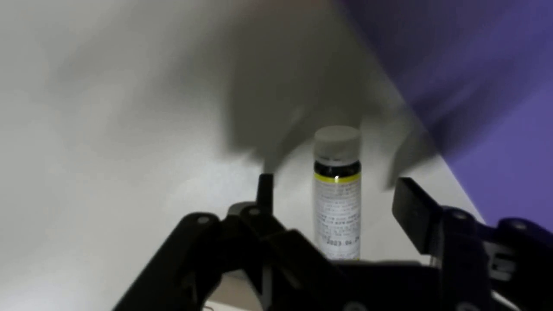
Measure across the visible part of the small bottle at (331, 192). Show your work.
Actual size: about 2.3 cm
Endpoints: (314, 192), (360, 192)
Size in the image = 360 - 314 = 46 px
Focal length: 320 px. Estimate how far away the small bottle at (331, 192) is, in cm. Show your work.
Distance from the camera = focal length * actual size / size in the image = 320 * 2.3 / 46 = 16.0 cm
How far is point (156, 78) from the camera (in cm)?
15.2
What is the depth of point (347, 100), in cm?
16.2
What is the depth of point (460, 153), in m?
0.176
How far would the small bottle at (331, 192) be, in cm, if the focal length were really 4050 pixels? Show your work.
Distance from the camera = focal length * actual size / size in the image = 4050 * 2.3 / 46 = 202.5 cm
